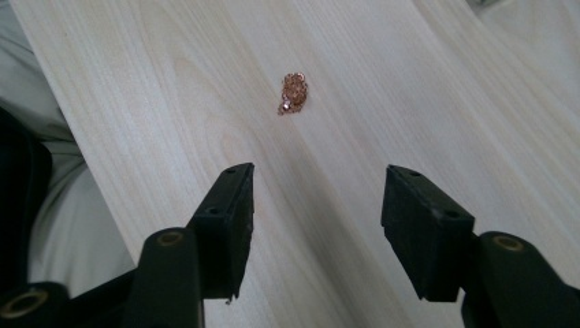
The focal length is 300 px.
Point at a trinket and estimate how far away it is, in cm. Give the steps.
Location: (294, 93)
Endpoints: (290, 113), (298, 73)
Apparent span = sqrt((298 - 290)**2 + (113 - 73)**2) = 41 px
True span ~ 2.2 cm
Distance from the camera = focal length * true span / apparent span = 300 * 2.2 / 41 = 16.1 cm
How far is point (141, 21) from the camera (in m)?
0.164
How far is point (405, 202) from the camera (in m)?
0.086
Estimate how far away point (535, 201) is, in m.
0.143
